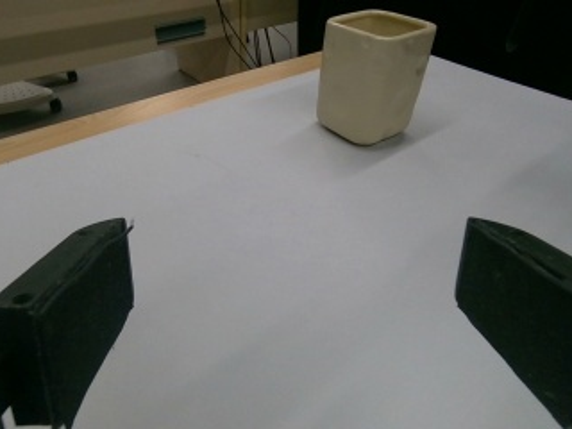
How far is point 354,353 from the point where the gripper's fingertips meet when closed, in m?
0.140

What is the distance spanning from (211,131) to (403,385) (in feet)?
0.990

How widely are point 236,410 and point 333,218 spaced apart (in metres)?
0.165

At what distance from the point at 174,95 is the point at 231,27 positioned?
1208mm

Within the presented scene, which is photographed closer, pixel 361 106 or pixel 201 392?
pixel 201 392

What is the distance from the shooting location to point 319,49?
1.462 metres

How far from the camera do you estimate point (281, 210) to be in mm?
320

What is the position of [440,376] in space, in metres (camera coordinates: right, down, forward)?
(0.085, 0.089, 0.221)

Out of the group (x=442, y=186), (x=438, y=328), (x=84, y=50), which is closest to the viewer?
(x=438, y=328)

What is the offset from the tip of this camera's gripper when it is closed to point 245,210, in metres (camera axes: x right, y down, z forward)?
(-0.034, -0.011, 0.204)

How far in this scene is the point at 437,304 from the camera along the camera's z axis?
258mm

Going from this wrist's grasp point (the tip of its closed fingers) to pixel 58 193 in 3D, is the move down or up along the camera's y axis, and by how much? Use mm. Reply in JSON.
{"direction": "up", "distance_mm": 25}

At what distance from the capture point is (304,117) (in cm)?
44.5

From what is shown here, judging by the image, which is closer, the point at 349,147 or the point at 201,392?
the point at 201,392

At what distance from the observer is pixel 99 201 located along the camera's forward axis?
314 mm

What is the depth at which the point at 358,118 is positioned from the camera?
1.244 feet

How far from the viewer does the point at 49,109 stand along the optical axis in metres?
1.677

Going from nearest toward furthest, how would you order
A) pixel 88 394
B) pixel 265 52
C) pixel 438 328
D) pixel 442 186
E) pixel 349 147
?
pixel 88 394, pixel 438 328, pixel 442 186, pixel 349 147, pixel 265 52

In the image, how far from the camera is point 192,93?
1.720 feet

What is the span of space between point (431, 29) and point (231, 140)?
0.690 ft

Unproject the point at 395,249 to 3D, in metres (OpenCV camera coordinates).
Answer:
(0.080, 0.026, 0.294)

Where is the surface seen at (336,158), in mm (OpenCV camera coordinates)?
(49, -55, 384)

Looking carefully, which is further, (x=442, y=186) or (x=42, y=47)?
(x=42, y=47)

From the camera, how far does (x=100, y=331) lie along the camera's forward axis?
7.7cm

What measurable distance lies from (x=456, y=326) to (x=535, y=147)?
0.267m

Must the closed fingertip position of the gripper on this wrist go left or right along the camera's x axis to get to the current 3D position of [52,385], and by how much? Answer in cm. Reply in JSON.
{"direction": "left", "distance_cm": 3.9}

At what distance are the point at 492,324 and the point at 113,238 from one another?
8.6 cm
